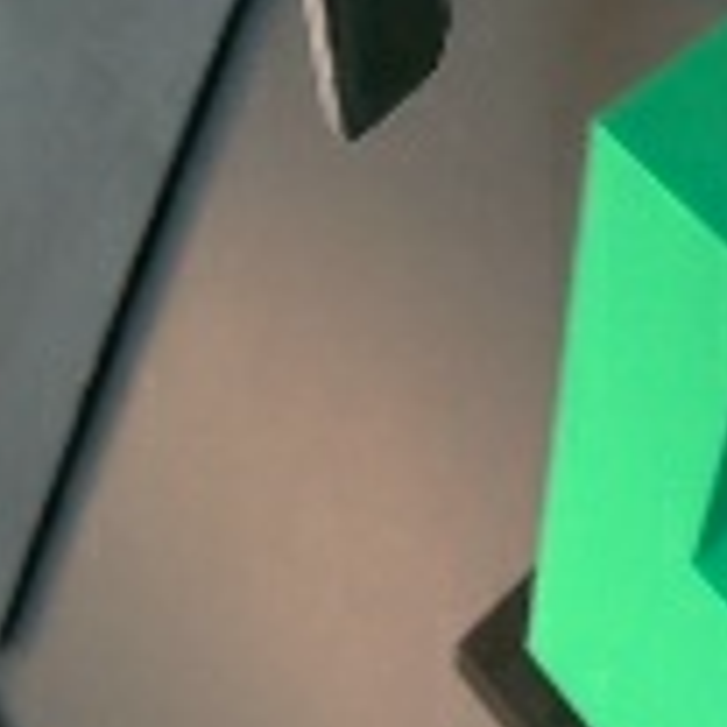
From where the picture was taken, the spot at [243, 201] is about 31.6 cm away.
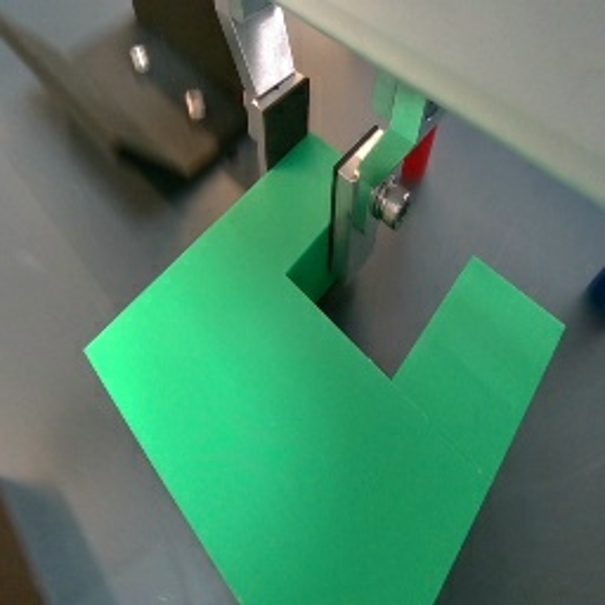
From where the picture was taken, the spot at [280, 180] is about 14.7 cm away.
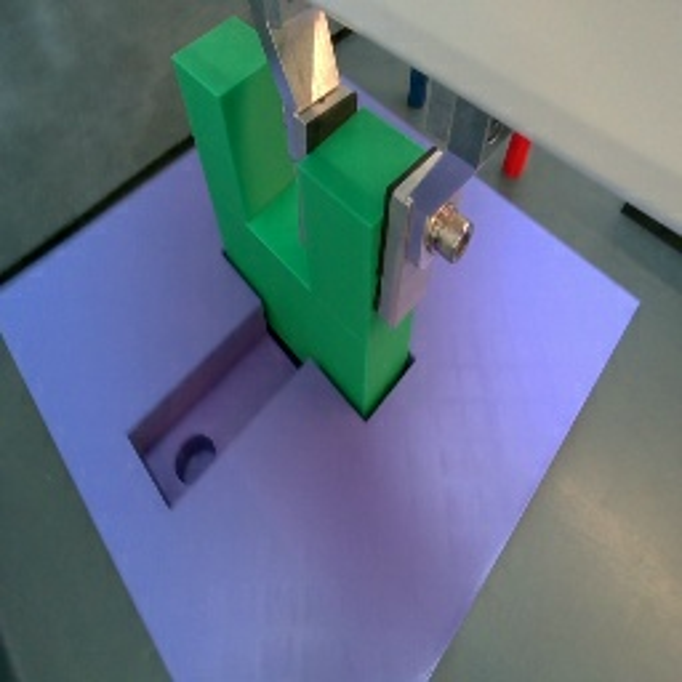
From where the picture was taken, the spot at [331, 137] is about 12.9 cm away.
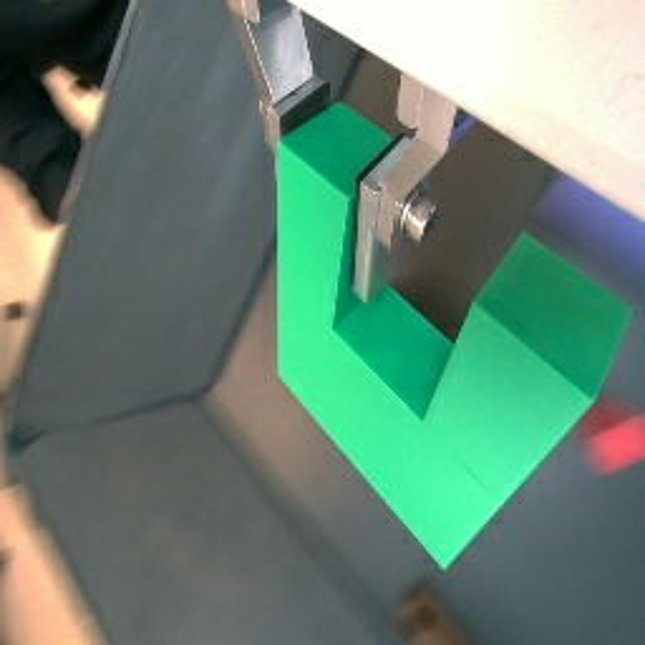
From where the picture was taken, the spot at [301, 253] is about 14.1 cm away.
